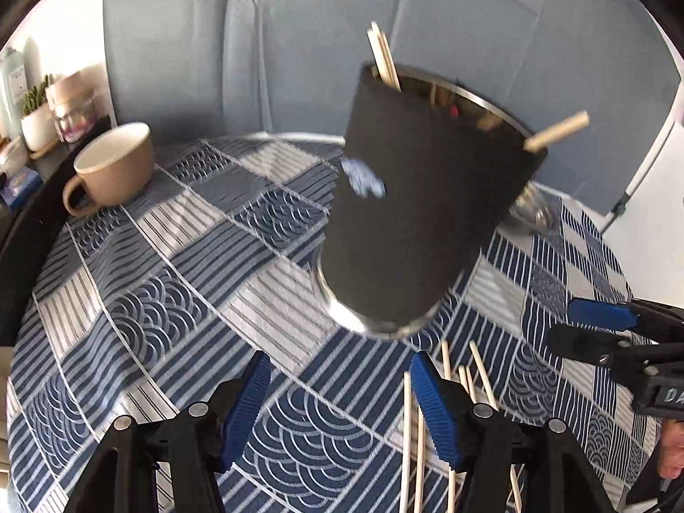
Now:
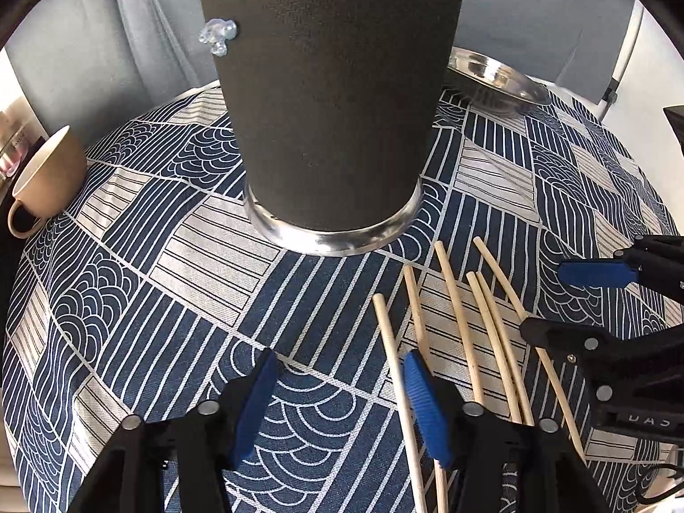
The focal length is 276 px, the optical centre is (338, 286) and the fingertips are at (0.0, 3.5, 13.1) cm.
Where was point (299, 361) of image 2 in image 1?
[339, 407]
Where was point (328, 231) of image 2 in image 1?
[370, 317]
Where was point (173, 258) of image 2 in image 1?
[245, 305]
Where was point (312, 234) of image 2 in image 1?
[358, 316]
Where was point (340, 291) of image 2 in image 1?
[374, 363]
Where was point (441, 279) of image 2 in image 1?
[441, 368]
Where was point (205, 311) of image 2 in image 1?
[271, 356]
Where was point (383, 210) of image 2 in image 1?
[416, 308]
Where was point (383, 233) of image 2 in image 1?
[408, 326]
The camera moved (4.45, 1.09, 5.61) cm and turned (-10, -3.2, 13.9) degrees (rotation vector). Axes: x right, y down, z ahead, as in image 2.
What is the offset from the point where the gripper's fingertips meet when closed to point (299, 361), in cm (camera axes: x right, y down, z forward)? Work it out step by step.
Same point in image 1: (339, 407)
Lens distortion: small
Corrected for the turn = (339, 407) rotated by (10, 3.2, -13.9) degrees = (376, 349)
Parallax in x = 376 - 299 = 77 px
Pixels from centre = 376 - 338 = 38 px
Depth = (focal length * move right - pixels from centre * move ahead) / parallax = (276 * 4.45 - 38 * 5.61) / 77 = (1228.2 - 213.18) / 77 = 1015.02 / 77 = 13.2 cm
Right of the camera ≈ -2.0 cm
Down from the camera ≈ 3.7 cm
Offset = (right, down, depth) - fingertips = (-2.0, 3.7, 13.2) - (0.0, 3.5, 13.1) = (-2.0, 0.2, 0.1) cm
Between the fingers? yes
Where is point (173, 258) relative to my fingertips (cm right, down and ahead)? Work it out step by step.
Same point in image 1: (245, 305)
Lens distortion: too large to triangulate
Estimated depth ≈ 14.8 cm
Right of the camera ≈ -10.2 cm
Down from the camera ≈ -1.7 cm
Offset = (right, down, depth) - fingertips = (-10.2, -1.7, 14.8) - (0.0, 3.5, 13.1) = (-10.2, -5.2, 1.7) cm
Between the fingers? no
